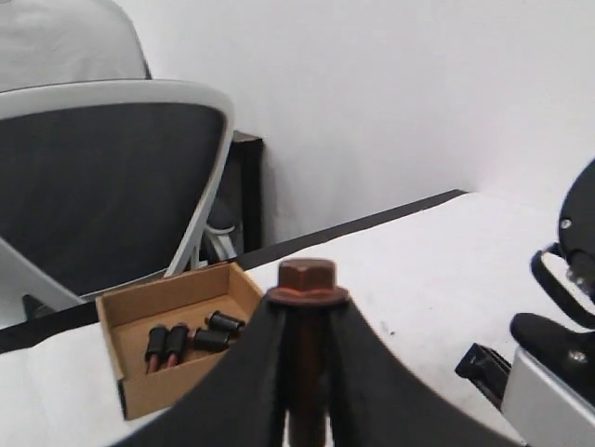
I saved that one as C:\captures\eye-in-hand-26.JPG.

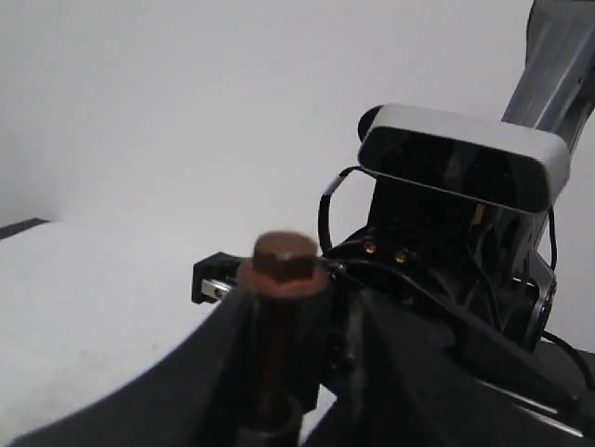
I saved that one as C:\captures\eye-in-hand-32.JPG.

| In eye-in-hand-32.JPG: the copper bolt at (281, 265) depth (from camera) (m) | 0.10 |
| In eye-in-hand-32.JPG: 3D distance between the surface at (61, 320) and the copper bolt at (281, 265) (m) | 0.51 |
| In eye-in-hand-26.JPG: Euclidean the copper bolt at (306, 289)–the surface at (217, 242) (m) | 0.95 |
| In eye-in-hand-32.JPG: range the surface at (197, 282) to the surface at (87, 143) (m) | 0.65 |
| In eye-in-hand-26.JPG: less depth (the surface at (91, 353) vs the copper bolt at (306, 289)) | copper bolt at (306, 289) |
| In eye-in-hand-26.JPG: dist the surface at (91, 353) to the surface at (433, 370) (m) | 0.33 |
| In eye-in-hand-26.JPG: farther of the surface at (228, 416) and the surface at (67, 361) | surface at (67, 361) |
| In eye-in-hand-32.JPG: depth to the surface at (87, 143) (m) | 0.76 |
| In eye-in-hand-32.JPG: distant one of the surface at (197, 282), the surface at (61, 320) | surface at (61, 320) |
